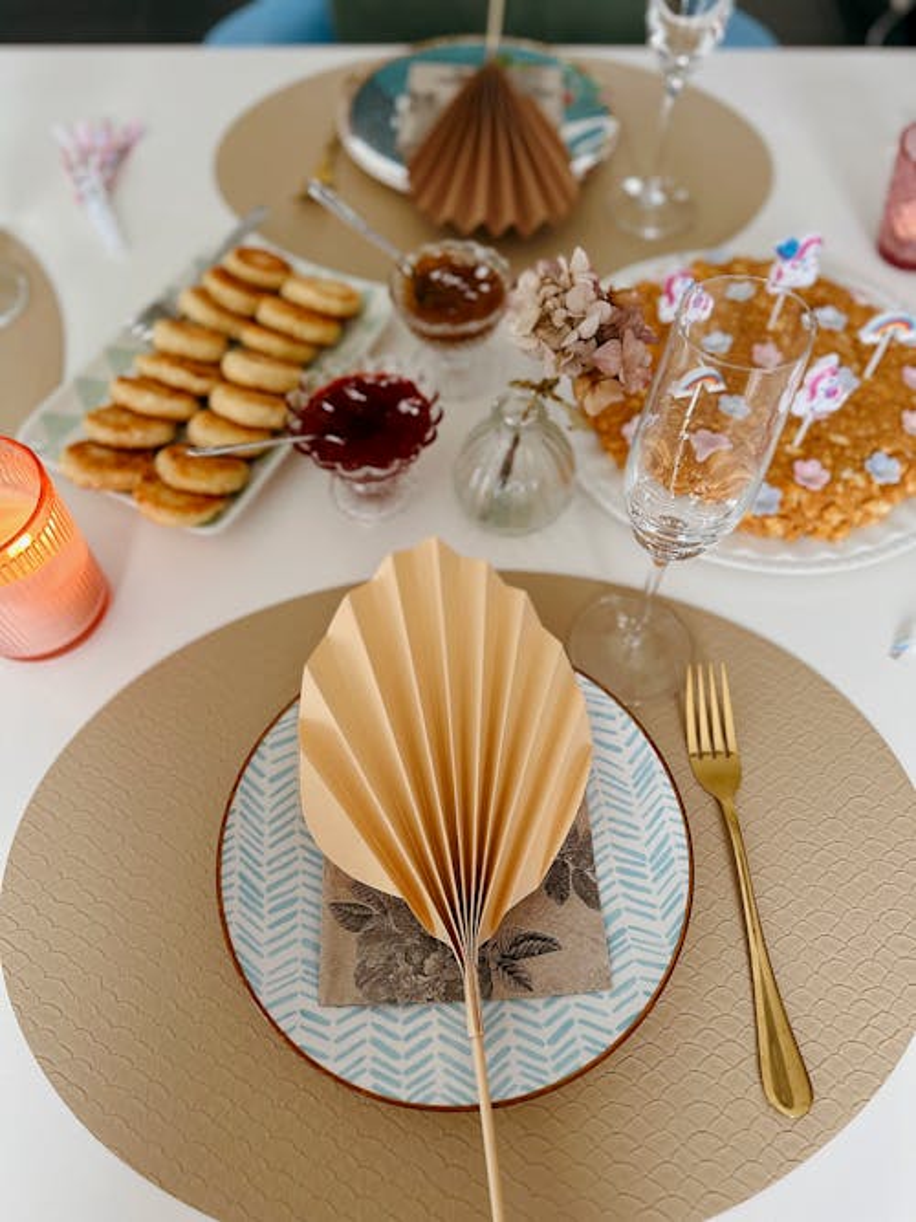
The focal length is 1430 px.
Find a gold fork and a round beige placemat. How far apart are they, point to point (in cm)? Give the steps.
Gold fork: at (726, 786), depth ≈ 64.9 cm
Round beige placemat: at (634, 94), depth ≈ 96.2 cm
Difference across the image ≈ 42.7 cm
Depth difference = 96.2 - 64.9 = 31.3 cm
Distance = sqrt(difference across the image^2 + depth difference^2) = sqrt(42.7^2 + 31.3^2) = 52.9 cm
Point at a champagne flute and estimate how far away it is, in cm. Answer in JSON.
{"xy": [693, 469], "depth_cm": 63.6}
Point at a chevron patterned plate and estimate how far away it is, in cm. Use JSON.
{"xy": [438, 1032], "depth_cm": 58.0}
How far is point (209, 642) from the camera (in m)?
0.700
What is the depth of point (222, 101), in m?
0.956
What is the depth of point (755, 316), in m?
0.757
